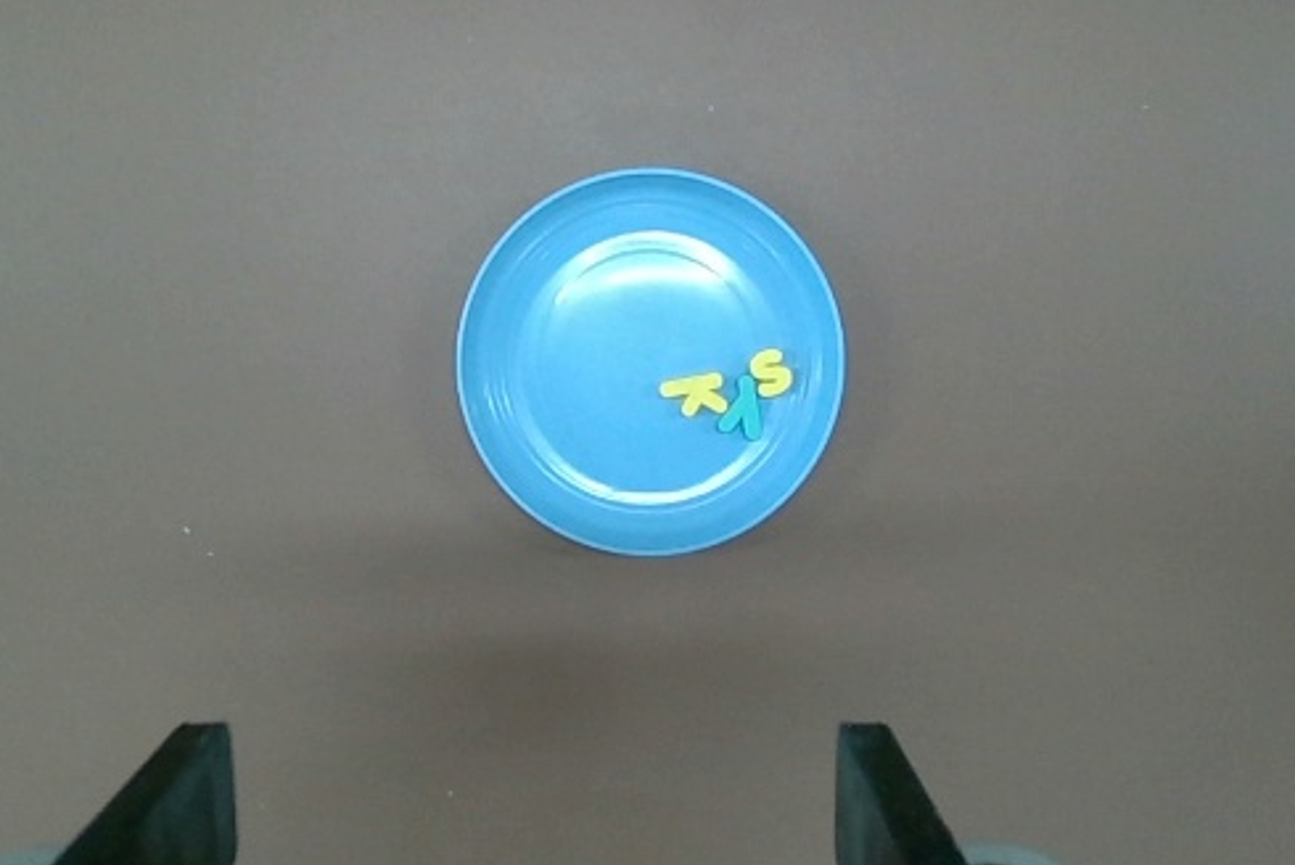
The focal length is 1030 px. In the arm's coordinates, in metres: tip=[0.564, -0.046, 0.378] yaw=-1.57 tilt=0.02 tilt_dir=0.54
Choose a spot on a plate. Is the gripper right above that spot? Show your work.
Plate: at (582, 376)
Where the gripper would land: (592, 425)
Offset right in the image ≈ -0.004 m
Offset up in the image ≈ 0.026 m
Image right, in the arm's axes = (cos(yaw), sin(yaw)) = (cos(-1.57), sin(-1.57)) = (0.001, -1.000)
Image up, in the arm's axes = (-sin(yaw), cos(yaw)) = (1.000, 0.001)
Move = offset right × image right + offset up × image up = -0.004 × (0.001, -1.000) + 0.026 × (1.000, 0.001) = (0.026, 0.004) m
Target = tip + move = (0.564, -0.046) + (0.026, 0.004) = (0.590, -0.042) m
Length of the move = √(0.026² + 0.004²) = 0.026 m
Lined up (within 0.02 m)? 0.026 ≥ 0.02, so no
